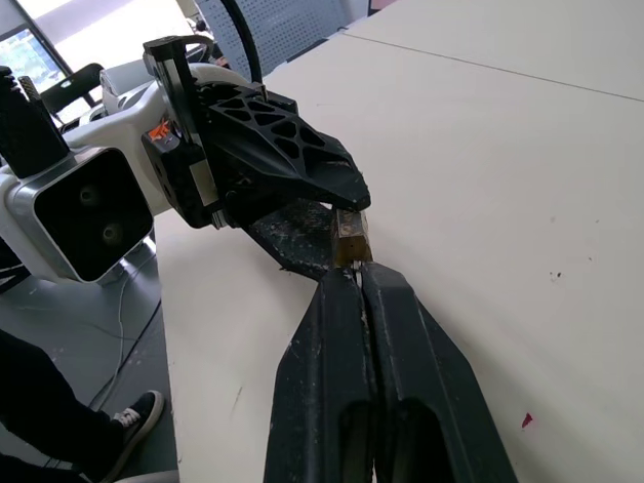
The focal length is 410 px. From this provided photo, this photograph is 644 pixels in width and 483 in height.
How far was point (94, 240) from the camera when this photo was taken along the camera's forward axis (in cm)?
14.4

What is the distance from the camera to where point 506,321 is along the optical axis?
20.7cm

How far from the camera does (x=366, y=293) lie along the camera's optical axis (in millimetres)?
80

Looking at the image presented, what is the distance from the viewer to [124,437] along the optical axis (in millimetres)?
1003

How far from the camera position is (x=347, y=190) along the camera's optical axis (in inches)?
4.37

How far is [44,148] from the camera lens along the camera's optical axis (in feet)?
0.44

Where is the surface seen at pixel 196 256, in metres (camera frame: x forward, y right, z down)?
(0.358, -0.112, 0.014)

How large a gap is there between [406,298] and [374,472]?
1.15 inches

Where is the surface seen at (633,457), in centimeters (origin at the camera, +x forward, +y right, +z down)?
(15.1, 11.5, 8.0)

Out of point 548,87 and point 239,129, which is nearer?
point 239,129

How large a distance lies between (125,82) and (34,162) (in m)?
0.08

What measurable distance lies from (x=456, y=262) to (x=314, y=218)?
0.401 ft

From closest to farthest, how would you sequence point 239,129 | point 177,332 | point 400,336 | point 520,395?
point 400,336, point 239,129, point 520,395, point 177,332

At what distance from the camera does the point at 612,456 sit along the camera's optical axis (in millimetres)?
153

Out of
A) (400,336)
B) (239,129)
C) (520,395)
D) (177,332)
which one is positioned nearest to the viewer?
(400,336)

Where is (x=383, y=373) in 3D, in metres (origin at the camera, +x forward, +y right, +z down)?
(0.062, 0.009, 0.020)

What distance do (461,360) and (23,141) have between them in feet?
0.47

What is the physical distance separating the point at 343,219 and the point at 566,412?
0.14 m

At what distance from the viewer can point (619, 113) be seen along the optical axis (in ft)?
0.94

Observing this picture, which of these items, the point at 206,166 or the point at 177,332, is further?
the point at 177,332

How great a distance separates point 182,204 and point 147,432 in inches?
42.64

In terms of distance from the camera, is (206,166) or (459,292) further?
(459,292)

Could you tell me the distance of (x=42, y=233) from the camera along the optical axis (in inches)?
5.16
